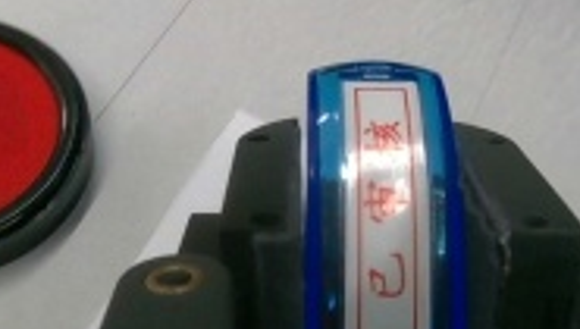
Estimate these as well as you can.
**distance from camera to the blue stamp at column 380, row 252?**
About 9.7 centimeters

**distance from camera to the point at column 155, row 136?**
About 18.7 centimeters

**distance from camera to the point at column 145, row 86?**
About 19.5 centimeters

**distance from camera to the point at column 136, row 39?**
About 20.3 centimeters

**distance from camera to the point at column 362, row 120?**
About 10.5 centimeters

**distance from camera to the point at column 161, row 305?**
About 7.5 centimeters

